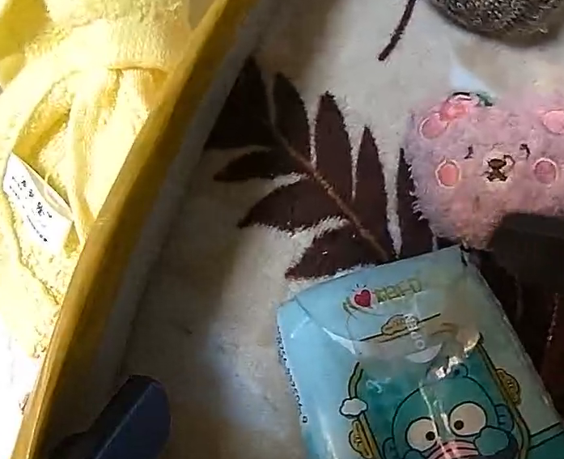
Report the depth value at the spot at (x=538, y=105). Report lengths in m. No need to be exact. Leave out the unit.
0.12
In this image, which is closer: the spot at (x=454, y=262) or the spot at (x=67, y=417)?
spot at (x=67, y=417)
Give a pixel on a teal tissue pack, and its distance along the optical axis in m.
(x=436, y=433), 0.10 metres
